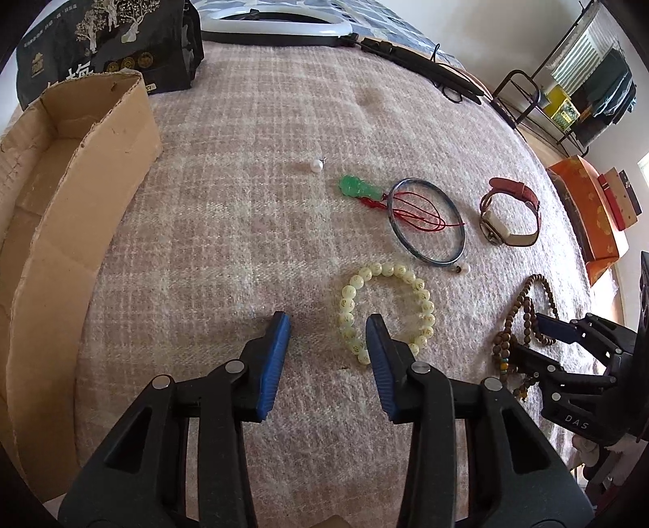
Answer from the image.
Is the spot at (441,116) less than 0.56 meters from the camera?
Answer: Yes.
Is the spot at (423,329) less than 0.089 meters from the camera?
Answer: No.
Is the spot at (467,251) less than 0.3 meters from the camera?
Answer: Yes.
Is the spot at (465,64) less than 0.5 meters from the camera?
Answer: No.
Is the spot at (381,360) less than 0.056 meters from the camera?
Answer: No.
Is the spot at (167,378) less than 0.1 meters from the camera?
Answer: Yes.
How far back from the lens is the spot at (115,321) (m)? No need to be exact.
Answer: 0.10 meters.
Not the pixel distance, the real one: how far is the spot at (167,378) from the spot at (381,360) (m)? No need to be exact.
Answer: 0.08 meters.
